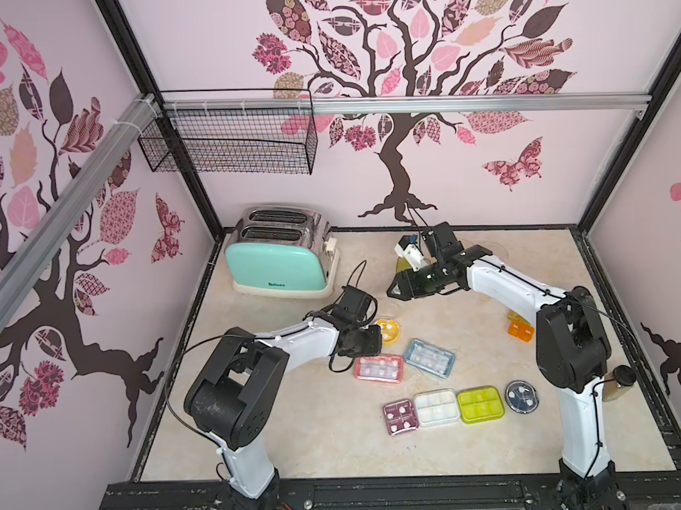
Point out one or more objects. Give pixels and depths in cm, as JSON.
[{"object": "blue rectangular pillbox", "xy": [425, 356], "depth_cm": 93.9}, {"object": "magenta small pillbox", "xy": [400, 418], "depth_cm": 84.0}, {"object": "dark round pillbox", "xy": [520, 396], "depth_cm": 88.2}, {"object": "clear white pillbox front", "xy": [439, 408], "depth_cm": 86.9}, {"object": "green lid white pillbox", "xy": [483, 405], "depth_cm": 86.4}]
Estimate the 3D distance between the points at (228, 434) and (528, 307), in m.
0.451
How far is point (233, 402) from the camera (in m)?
0.480
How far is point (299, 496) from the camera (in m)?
0.752
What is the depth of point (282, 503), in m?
0.745
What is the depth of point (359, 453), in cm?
81.9
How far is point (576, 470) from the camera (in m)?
0.651
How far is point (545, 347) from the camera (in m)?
0.565
